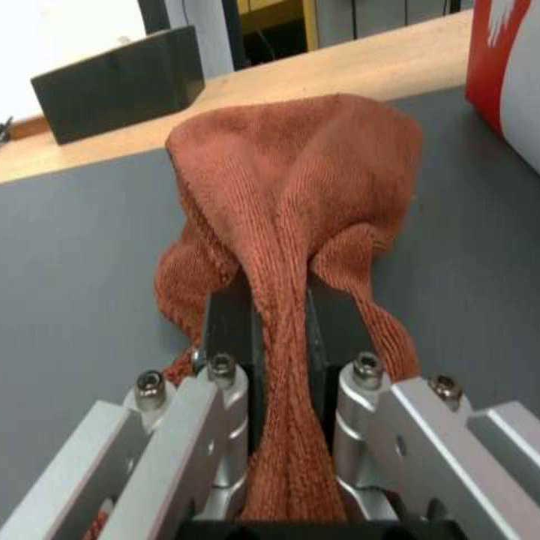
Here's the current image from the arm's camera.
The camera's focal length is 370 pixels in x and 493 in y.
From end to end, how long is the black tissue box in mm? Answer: 249 millimeters
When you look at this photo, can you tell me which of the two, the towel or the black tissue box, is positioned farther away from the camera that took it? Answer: the black tissue box
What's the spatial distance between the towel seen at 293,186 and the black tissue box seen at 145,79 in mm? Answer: 457 millimeters
